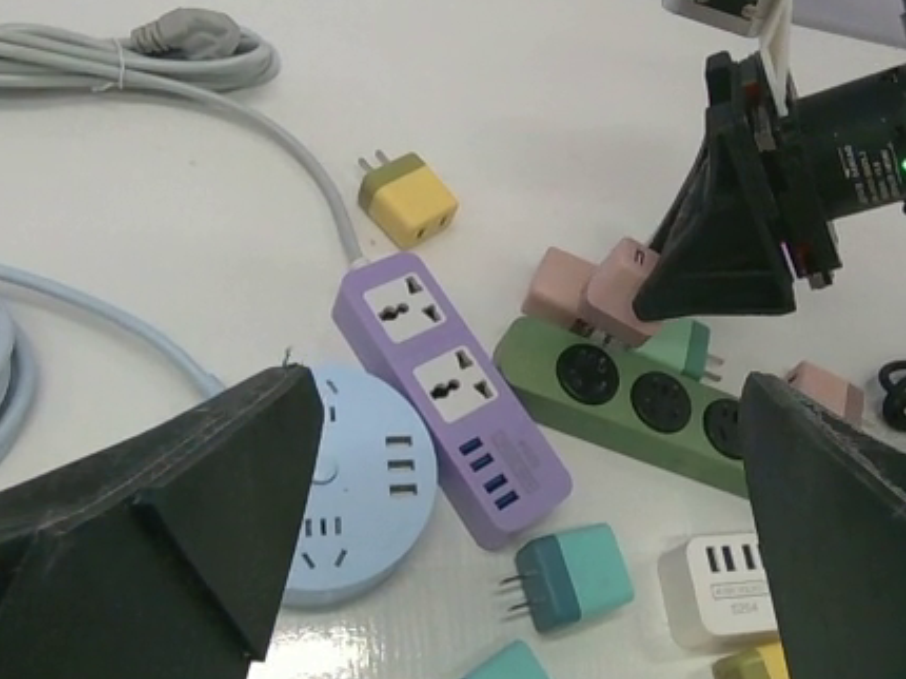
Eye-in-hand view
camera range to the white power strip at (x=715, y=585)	410 millimeters
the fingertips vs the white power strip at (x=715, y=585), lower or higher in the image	higher
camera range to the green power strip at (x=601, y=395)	446 millimeters
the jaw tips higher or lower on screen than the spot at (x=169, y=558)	higher
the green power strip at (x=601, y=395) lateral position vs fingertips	right by 29 millimeters
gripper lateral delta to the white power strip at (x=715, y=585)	right by 85 millimeters
